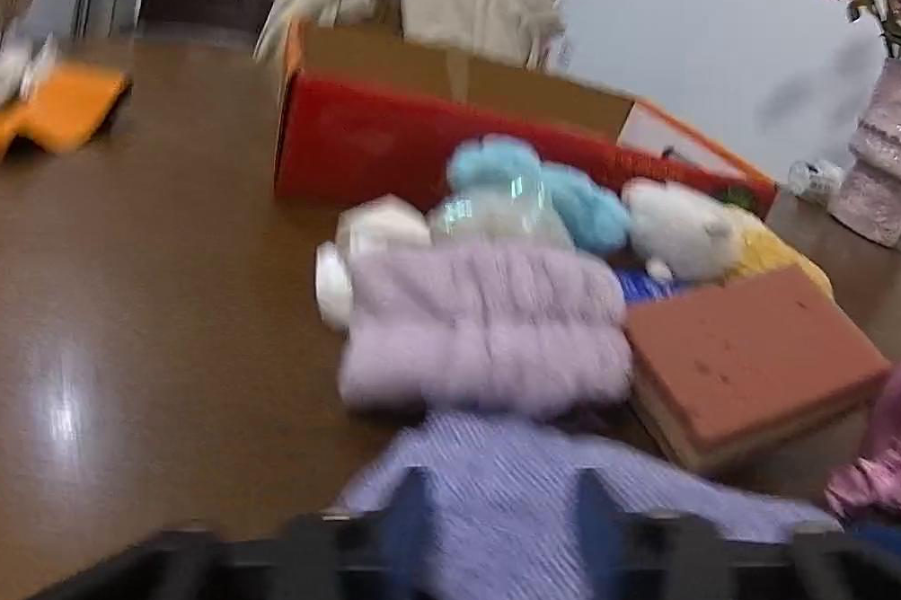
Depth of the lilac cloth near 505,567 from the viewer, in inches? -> ~6.2 inches
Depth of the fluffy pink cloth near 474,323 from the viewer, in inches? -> ~8.5 inches
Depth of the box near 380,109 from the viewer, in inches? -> ~12.9 inches
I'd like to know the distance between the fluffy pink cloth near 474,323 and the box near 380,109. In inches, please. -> ~6.5 inches
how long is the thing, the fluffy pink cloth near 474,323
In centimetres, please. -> ~9.5 centimetres
